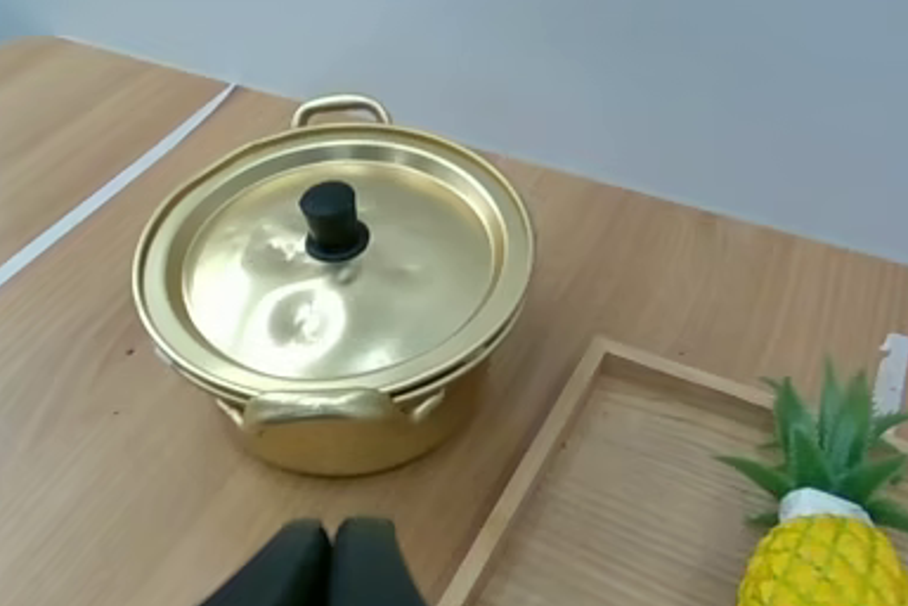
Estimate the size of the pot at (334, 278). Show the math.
True span: about 16.8 cm
Edge pixels: (227, 156), (469, 413)
Apparent span = sqrt((469 - 227)^2 + (413 - 156)^2) = 353 px
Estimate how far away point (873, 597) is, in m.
0.28
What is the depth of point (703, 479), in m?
0.39
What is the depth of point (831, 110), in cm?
46.0
